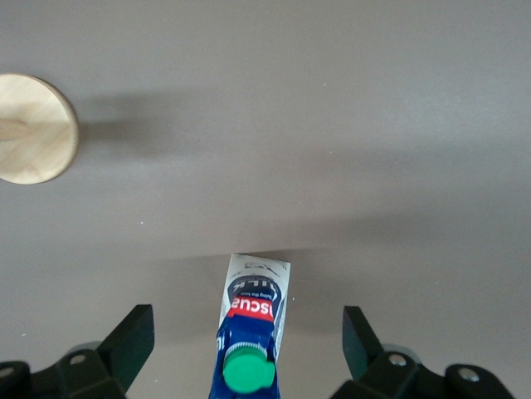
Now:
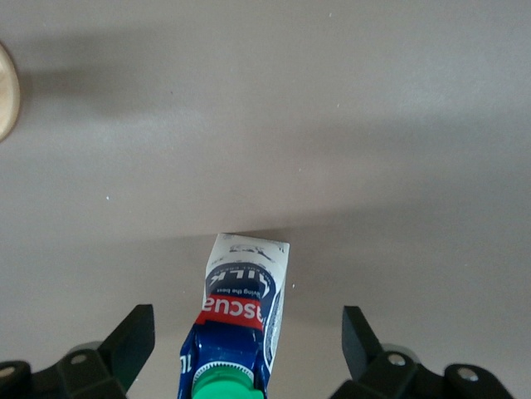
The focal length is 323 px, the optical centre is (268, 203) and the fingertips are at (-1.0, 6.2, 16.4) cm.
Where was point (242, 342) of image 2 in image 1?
[260, 330]
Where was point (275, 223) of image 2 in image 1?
[279, 245]
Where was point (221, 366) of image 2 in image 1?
[245, 345]
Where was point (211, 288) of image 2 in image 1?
[236, 293]
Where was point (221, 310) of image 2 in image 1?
[245, 307]
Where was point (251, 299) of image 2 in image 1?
[265, 300]
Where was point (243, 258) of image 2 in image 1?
[256, 272]
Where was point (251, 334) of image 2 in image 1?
[266, 324]
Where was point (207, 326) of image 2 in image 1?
[234, 318]
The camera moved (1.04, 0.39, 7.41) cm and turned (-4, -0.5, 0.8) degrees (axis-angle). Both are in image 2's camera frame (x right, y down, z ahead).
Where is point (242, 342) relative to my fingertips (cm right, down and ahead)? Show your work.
Match in image 1: (260, 330)
Lens distortion: small
With the camera's turn undone = (260, 330) rotated by (4, 0.5, -0.8) degrees = (265, 305)
Shift in y = 305 - 342 = -37 px
Pixels from centre = 305 - 203 = 102 px
Depth = (focal length · move down - pixels from centre · move ahead) / shift = (323 · 0.39 - 102 · 7.41) / (-37) = (125.97 - 755.82) / (-37) = -629.85 / (-37) = 17.0 cm
Right of the camera = (x - centre x) · depth / focal length = (242 - 268) · 17.0 / 323 = -1.4 cm
Down from the camera = (y - centre y) · depth / focal length = (342 - 203) · 17.0 / 323 = 7.3 cm
Offset = (right, down, depth) - fingertips = (-1.4, 7.3, 17.0) - (-1.0, 6.2, 16.4) = (-0.4, 1.1, 0.6) cm
Between the fingers? maybe
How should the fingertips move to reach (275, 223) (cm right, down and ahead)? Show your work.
Match in image 1: (279, 245)
Lens distortion: small
With the camera's turn undone = (279, 245) rotated by (4, 0.5, -0.8) degrees = (282, 222)
Shift in x = 282 - 275 = 7 px, too small to triangulate
Depth by eye ≈ 33.4 cm
Right of the camera = (x - centre x) · depth / focal length = (275 - 268) · 33.4 / 323 = 0.7 cm
Down from the camera = (y - centre y) · depth / focal length = (223 - 203) · 33.4 / 323 = 2.1 cm
Offset = (right, down, depth) - fingertips = (0.7, 2.1, 33.4) - (-1.0, 6.2, 16.4) = (1.7, -4.1, 17.0) cm
Between the fingers? no
